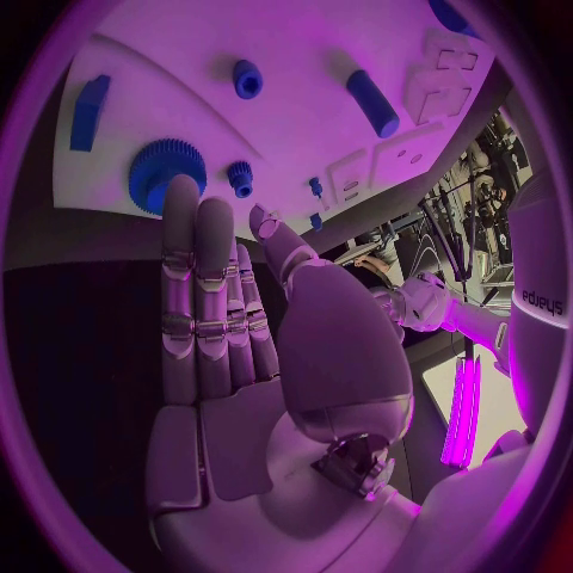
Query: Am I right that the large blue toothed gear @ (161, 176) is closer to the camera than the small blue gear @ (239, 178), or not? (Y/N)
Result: Y
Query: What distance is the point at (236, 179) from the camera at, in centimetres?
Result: 12.1 centimetres
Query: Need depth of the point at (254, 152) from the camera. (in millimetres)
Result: 119 millimetres
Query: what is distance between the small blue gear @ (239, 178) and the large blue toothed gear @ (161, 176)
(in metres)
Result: 0.062 metres
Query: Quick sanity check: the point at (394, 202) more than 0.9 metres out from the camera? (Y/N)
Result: N
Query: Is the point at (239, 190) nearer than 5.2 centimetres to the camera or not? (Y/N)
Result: N
